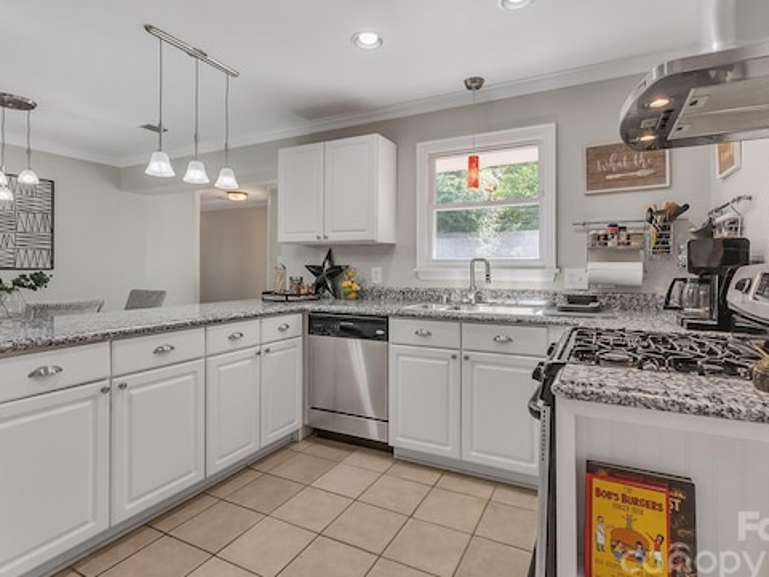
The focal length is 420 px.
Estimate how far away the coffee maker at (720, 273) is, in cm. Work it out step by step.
Edge pixels: (719, 237), (719, 330)
True size ≈ 34.3 cm
Apparent size = 330 − 237 = 93 px
Depth = focal length × true size ÷ apparent size = 420 × 34.3 ÷ 93 = 154.9 cm
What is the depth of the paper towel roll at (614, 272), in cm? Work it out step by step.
Edge pixels: (587, 273), (643, 273)
True size ≈ 33.3 cm
Apparent size = 643 − 587 = 56 px
Depth = focal length × true size ÷ apparent size = 420 × 33.3 ÷ 56 = 249.7 cm
